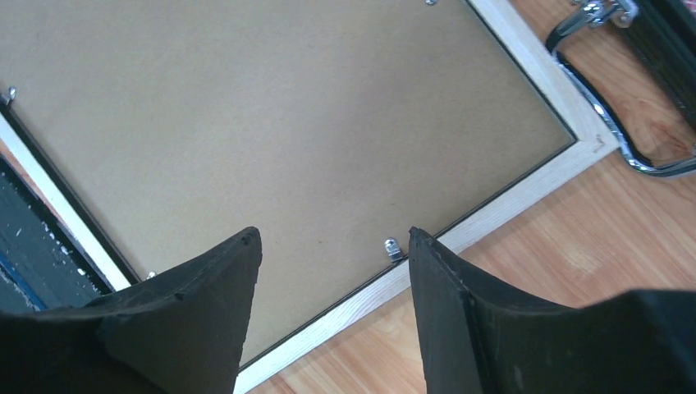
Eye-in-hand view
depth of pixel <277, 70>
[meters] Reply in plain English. From the viewpoint of this photo, pixel <277, 70> is 0.242 meters away.
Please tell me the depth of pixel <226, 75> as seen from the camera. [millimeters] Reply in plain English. Pixel <226, 75> is at a depth of 251 millimeters.
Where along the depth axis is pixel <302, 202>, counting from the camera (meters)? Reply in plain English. Looking through the camera, pixel <302, 202> is about 0.253 meters away.
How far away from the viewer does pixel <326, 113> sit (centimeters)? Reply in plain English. The camera sees pixel <326, 113> at a depth of 23.9 centimeters.
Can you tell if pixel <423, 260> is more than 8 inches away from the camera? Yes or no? no
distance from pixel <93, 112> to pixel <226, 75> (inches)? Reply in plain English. A straight line from pixel <93, 112> to pixel <226, 75> would be 4.8 inches long.
